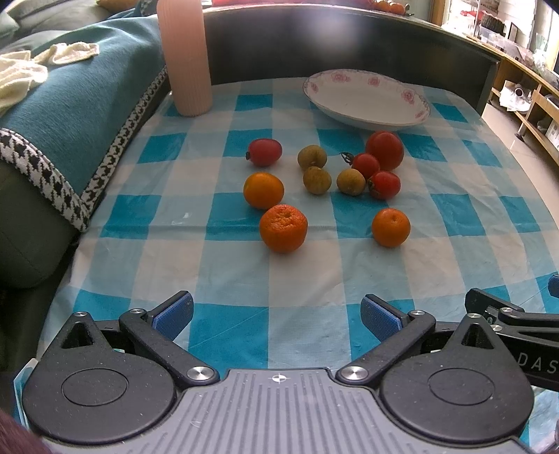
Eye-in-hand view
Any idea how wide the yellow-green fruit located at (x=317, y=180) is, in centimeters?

Around 2.6 centimeters across.

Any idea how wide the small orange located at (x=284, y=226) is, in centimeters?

Around 3.5 centimeters across.

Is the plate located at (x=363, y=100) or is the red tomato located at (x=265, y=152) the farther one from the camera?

The plate lies farther out.

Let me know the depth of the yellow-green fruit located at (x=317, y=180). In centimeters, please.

I'd say 22.8 centimeters.

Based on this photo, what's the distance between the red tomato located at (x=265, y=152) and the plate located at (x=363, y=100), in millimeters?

They're about 207 millimeters apart.

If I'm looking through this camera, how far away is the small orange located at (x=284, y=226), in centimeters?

Approximately 18.6 centimeters.

